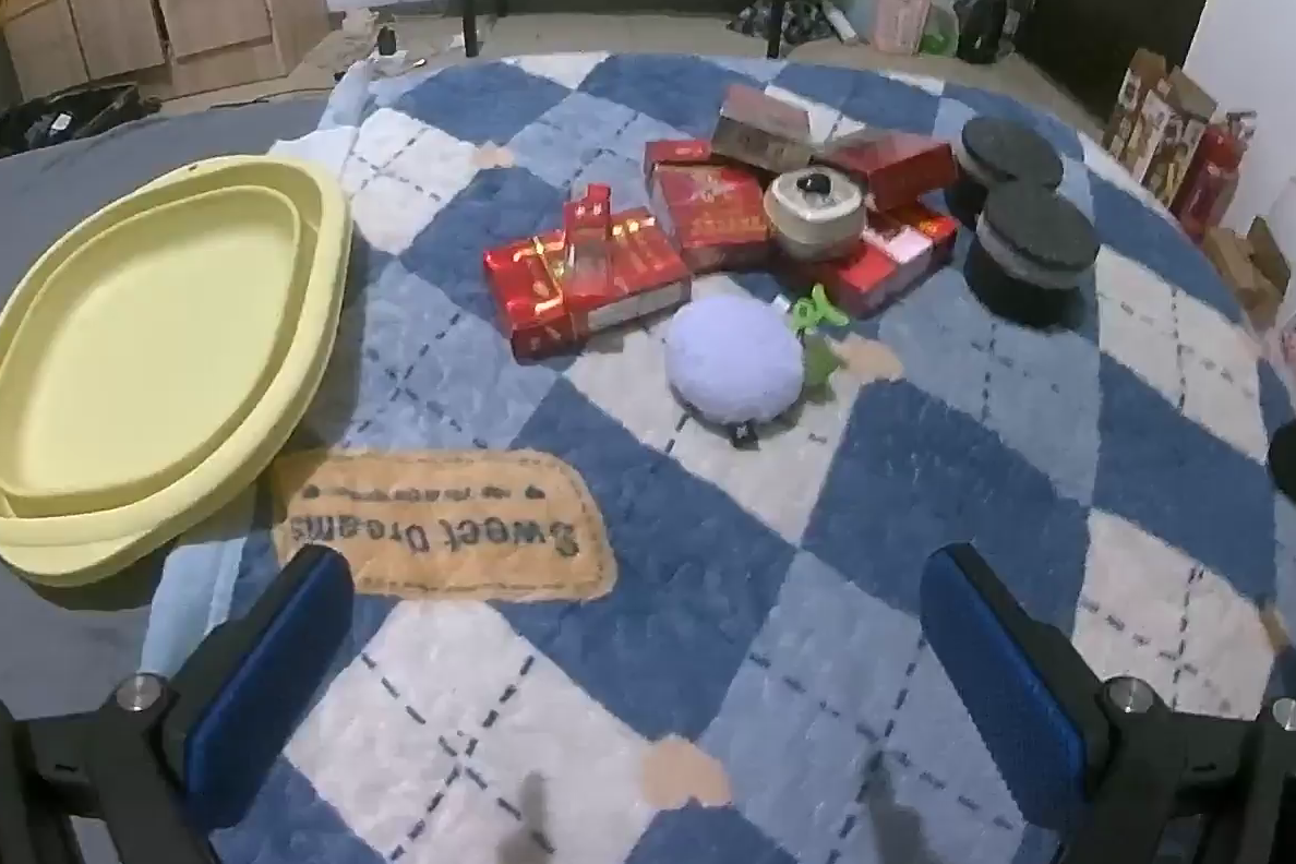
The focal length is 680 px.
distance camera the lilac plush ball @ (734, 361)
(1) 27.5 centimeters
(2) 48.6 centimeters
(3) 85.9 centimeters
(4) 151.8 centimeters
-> (1)
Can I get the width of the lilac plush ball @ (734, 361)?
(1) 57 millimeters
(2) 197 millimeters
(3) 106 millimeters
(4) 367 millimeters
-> (1)
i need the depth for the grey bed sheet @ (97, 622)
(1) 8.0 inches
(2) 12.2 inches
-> (1)
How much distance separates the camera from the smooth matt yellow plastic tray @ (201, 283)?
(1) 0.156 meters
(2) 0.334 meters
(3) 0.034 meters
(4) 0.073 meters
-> (2)
